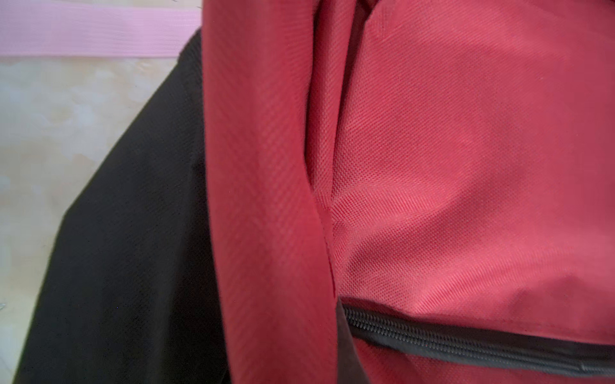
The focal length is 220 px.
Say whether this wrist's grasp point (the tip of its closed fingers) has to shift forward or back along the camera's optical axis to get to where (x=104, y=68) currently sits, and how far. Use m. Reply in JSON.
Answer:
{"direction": "forward", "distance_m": 0.019}

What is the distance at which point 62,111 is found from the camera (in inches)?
4.17

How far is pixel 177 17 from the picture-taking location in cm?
13.1

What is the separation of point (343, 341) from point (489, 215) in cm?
8.5

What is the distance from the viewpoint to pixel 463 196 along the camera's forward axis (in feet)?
0.318

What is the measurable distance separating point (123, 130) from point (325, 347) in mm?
138

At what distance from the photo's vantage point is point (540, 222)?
0.329 feet

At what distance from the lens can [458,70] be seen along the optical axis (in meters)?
0.098

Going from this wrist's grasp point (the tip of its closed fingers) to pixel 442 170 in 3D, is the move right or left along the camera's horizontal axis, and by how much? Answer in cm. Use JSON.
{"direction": "right", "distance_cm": 6.0}

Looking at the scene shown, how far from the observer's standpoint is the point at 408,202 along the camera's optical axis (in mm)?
94

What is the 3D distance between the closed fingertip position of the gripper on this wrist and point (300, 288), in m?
0.043

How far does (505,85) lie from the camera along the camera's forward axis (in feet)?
0.335

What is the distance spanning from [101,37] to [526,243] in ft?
0.770

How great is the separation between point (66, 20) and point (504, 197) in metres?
0.230

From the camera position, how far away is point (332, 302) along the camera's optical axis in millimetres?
67

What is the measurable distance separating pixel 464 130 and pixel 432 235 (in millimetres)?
47

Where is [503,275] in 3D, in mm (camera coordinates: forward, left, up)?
(98, -89, -38)

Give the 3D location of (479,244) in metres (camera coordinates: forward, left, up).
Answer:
(0.096, -0.076, -0.025)

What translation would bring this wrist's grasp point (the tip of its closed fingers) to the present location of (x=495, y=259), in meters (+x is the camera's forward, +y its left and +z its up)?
(0.002, -0.084, 0.019)

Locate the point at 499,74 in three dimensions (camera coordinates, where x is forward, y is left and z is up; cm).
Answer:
(10.2, -9.1, 5.0)

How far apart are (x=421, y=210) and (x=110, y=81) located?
0.169 metres

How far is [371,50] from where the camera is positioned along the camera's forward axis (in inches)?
3.60
